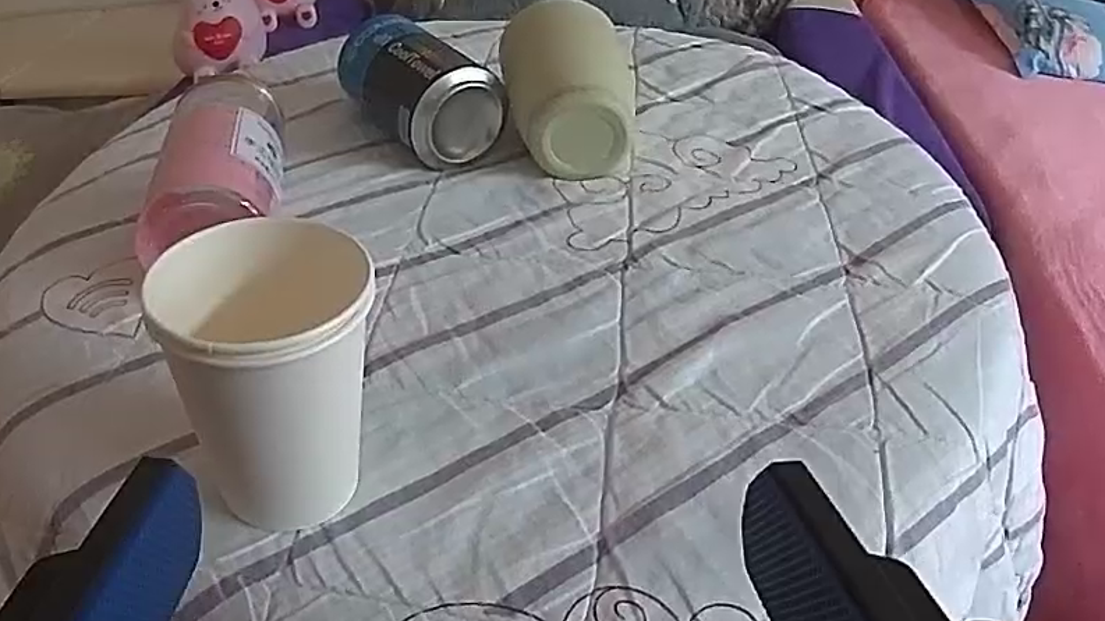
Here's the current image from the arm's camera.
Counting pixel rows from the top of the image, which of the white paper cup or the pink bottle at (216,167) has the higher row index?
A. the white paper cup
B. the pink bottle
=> A
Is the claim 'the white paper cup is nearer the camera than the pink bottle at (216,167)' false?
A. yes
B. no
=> B
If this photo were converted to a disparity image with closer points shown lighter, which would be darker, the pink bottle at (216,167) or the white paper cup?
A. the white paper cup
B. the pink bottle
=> B
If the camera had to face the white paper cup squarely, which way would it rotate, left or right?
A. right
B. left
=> B
